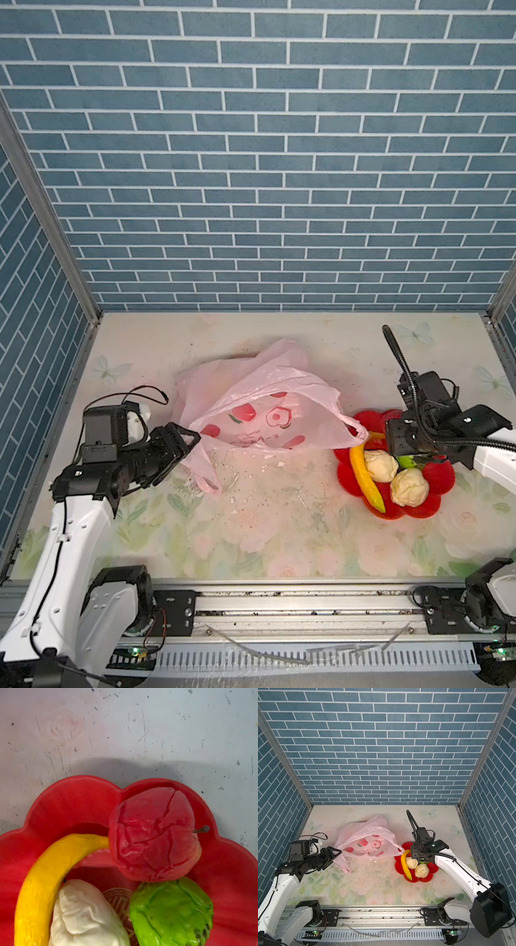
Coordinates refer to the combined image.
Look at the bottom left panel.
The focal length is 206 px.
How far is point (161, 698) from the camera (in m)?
0.23
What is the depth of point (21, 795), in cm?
22.4
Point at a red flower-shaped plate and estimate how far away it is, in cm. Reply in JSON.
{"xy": [239, 904], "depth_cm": 18.2}
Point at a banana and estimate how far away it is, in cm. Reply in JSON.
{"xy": [37, 904], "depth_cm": 16.2}
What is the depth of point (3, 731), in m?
0.23
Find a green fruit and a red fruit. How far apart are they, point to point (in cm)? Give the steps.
Green fruit: at (171, 923), depth ≈ 15.1 cm
Red fruit: at (154, 835), depth ≈ 13.8 cm
Difference across the image ≈ 6.2 cm
Depth difference = 15.1 − 13.8 = 1.3 cm
Distance = √(difference across the image² + depth difference²) = √(6.2² + 1.3²) = 6.3 cm
